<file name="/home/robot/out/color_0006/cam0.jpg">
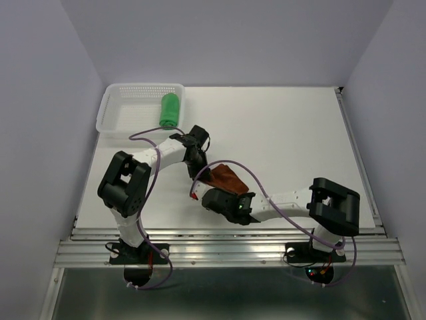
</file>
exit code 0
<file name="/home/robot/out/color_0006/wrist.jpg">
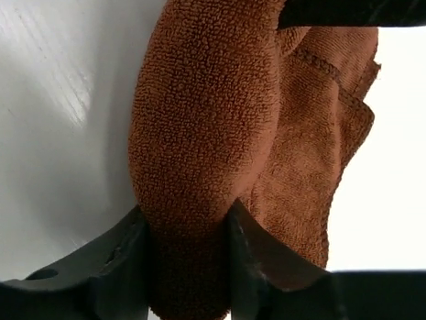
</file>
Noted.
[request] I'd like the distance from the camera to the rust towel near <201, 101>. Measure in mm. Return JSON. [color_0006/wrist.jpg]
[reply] {"value_mm": 110}
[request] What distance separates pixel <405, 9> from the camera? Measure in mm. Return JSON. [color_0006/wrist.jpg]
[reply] {"value_mm": 86}
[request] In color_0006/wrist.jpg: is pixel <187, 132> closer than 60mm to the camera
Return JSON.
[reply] {"value": false}
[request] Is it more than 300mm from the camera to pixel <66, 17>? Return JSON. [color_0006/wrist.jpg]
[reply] {"value": false}
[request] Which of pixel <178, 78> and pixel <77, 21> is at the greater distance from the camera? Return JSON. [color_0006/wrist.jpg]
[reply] {"value": "pixel <77, 21>"}
